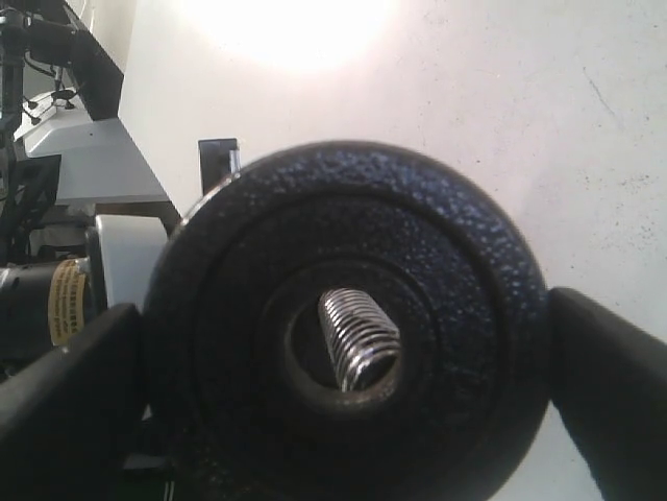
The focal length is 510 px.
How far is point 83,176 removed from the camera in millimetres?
1436

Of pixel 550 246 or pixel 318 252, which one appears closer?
pixel 318 252

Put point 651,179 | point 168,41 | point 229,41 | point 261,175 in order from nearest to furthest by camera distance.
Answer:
point 261,175 < point 651,179 < point 229,41 < point 168,41

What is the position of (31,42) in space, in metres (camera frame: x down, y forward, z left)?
(-0.432, 1.215, 0.704)

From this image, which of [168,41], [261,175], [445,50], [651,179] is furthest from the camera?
[168,41]

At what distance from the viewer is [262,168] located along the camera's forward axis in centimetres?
9.6

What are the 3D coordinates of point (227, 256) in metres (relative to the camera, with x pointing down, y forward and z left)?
(0.006, 0.098, 0.020)

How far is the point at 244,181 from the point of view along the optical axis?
0.096 meters

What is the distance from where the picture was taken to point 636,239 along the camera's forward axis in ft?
0.894

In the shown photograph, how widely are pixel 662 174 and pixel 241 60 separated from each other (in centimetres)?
51.8

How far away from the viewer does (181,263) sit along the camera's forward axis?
97 millimetres

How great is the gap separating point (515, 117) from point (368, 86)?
6.21 inches

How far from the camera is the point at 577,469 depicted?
0.926 feet

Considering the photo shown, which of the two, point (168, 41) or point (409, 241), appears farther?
point (168, 41)

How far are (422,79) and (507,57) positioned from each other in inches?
2.92

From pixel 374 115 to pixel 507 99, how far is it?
130mm

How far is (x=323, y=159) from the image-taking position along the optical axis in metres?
0.096

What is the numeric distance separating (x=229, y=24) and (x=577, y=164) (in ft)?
1.757

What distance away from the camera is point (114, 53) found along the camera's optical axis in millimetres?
1139

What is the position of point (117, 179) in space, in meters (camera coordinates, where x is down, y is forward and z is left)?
(-0.133, 1.435, 0.596)

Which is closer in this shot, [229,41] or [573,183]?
[573,183]

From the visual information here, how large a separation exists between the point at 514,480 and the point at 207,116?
58.1 cm

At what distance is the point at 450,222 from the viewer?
98mm
